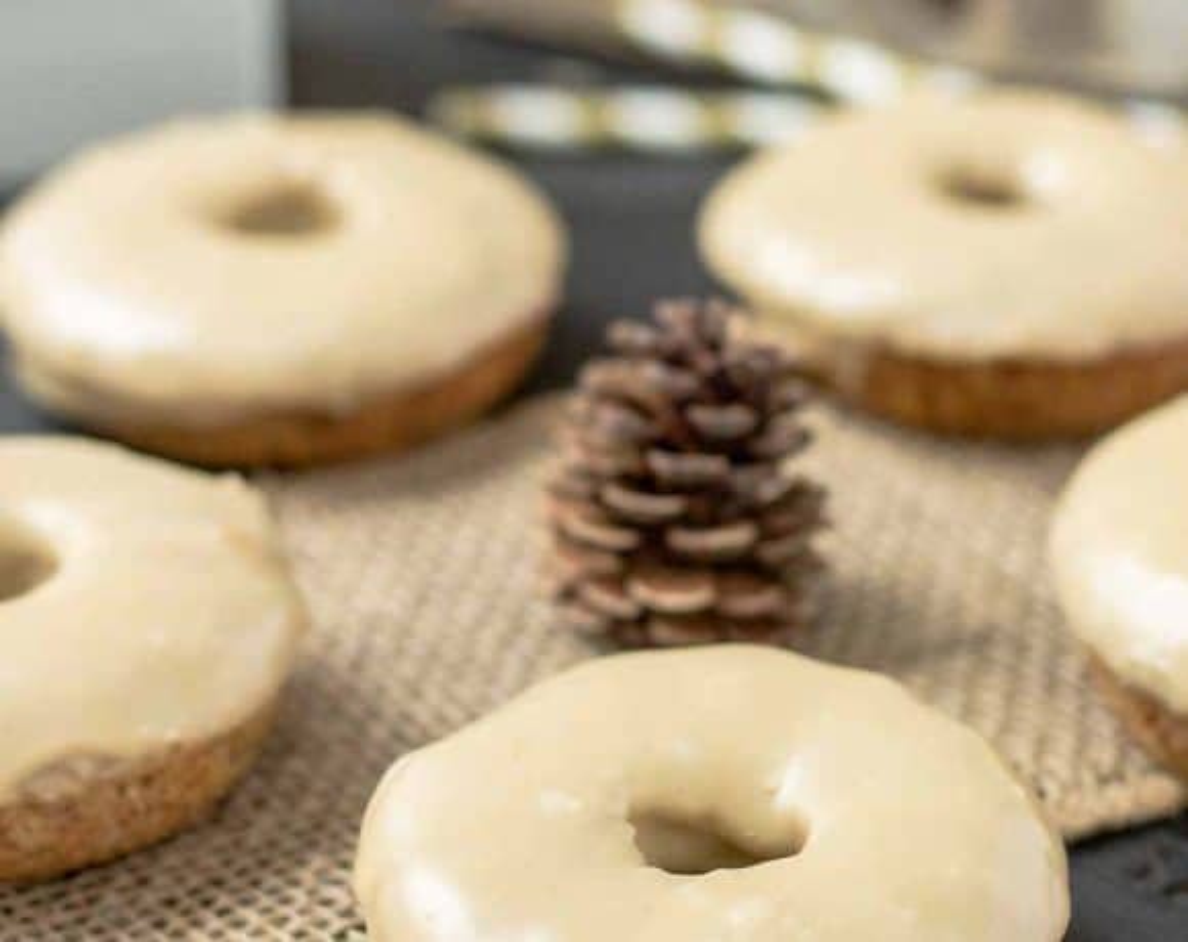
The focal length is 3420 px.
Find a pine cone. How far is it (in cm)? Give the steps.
Location: (685, 486)
Opposite edges: (676, 641), (689, 302)
Span in pixels = sqrt((689 - 676)^2 + (641 - 302)^2) = 339 px
True span: about 4.4 cm
Depth = focal length * true span / span in pixels = 3420 * 4.4 / 339 = 44.4 cm
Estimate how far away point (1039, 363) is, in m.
0.484
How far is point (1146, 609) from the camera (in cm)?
41.2
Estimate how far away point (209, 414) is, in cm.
48.1
